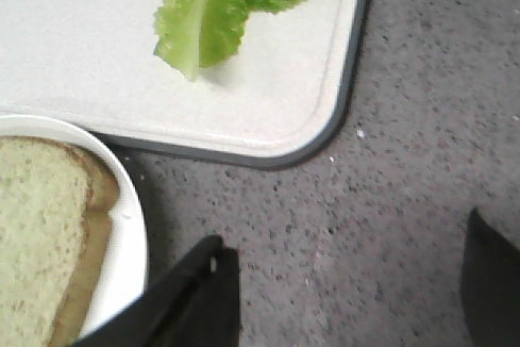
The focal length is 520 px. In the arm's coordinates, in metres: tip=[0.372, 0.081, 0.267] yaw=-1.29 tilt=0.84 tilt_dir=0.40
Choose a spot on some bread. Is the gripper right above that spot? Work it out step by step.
Bread: at (57, 191)
Spot straight below the gripper: (394, 336)
Gap right in the picture ≈ -0.165 m
Gap up in the picture ≈ 0.073 m
Picture right, in the arm's axes = (cos(yaw), sin(yaw)) = (cos(-1.29), sin(-1.29)) = (0.277, -0.961)
Picture up, in the arm's axes = (-sin(yaw), cos(yaw)) = (0.961, 0.277)
Move = gap right × picture right + gap up × picture up = -0.165 × (0.277, -0.961) + 0.073 × (0.961, 0.277) = (0.024, 0.179) m
New position = tip + move = (0.372, 0.081) + (0.024, 0.179) = (0.396, 0.260) m
Distance to move = √(0.024² + 0.179²) = 0.181 m
Lined up (within 0.02 m)? 0.181 ≥ 0.02, so no
